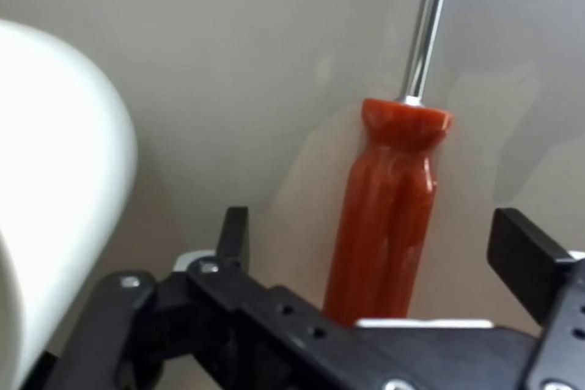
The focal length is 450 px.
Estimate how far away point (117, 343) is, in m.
0.087
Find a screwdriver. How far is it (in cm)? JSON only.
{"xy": [387, 213], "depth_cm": 14.0}
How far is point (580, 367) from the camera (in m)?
0.074
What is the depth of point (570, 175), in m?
0.176
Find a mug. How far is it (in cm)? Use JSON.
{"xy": [38, 128], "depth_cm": 8.1}
